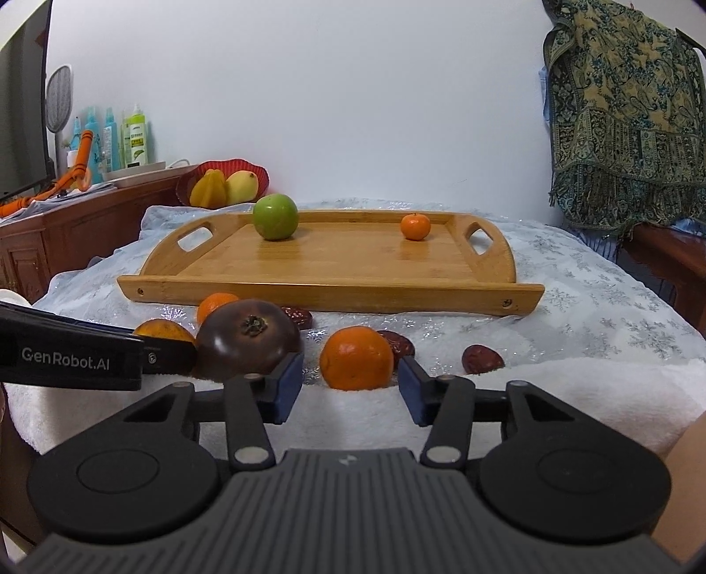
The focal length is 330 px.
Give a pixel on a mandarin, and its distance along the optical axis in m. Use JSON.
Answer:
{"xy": [356, 359], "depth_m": 0.168}

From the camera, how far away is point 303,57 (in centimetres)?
68.2

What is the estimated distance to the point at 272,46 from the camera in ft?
2.22

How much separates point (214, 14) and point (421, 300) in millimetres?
981

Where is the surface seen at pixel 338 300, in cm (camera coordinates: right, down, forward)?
(-0.9, 1.4, 24.6)

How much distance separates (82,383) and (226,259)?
279mm

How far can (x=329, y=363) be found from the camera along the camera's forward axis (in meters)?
0.17

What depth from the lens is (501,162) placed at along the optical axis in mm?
712

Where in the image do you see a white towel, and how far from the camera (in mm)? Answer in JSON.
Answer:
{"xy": [595, 394], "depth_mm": 130}

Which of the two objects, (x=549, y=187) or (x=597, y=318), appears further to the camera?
(x=549, y=187)

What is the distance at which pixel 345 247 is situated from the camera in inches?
14.67

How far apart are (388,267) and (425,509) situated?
277mm

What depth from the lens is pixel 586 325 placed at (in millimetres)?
224

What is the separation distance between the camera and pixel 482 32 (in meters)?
0.59

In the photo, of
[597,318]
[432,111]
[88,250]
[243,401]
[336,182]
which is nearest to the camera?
[243,401]

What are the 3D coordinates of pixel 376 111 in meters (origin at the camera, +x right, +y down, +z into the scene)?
(0.063, -0.412, 0.717)

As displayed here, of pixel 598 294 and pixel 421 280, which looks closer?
pixel 421 280

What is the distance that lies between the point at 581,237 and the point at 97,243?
976 mm

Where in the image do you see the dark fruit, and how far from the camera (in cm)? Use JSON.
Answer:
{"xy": [249, 338], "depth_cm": 17.2}

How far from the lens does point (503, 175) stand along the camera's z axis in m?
0.72
